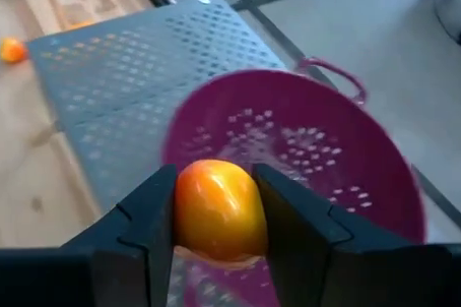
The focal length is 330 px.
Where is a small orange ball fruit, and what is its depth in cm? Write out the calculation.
Pixel: (217, 210)
Opposite edges: (220, 160), (220, 267)
Size in the image = 267 - 160 = 107 px
True size ≈ 2.9 cm
Depth = focal length · true size / size in the image = 330 · 2.9 / 107 = 8.9 cm
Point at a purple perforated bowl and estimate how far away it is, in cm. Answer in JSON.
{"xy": [314, 154], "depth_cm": 23.5}
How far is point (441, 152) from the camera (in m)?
1.602
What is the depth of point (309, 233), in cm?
6.7
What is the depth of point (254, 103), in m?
0.235
